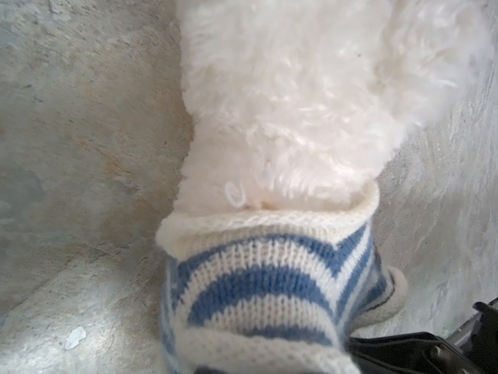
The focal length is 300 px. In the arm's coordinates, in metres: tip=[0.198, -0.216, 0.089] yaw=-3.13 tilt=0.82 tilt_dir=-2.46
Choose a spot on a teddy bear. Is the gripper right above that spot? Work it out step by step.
Teddy bear: pixel (334, 42)
Where the gripper would land: (155, 290)
Offset right in the image ~ 0.018 m
Offset up in the image ~ 0.091 m
Image right, in the arm's axes = (cos(yaw), sin(yaw)) = (cos(-3.13), sin(-3.13)) = (-1.000, -0.012)
Image up, in the arm's axes = (-sin(yaw), cos(yaw)) = (0.012, -1.000)
Move = offset right * image right + offset up * image up = 0.018 * (-1.000, -0.012) + 0.091 * (0.012, -1.000) = (-0.017, -0.091) m
New position = tip + move = (0.198, -0.216) + (-0.017, -0.091) = (0.181, -0.307) m
Distance to move = sqrt((-0.017)**2 + (-0.091)**2) = 0.093 m
Lined up (within 0.02 m)? 0.093 >= 0.02, so no
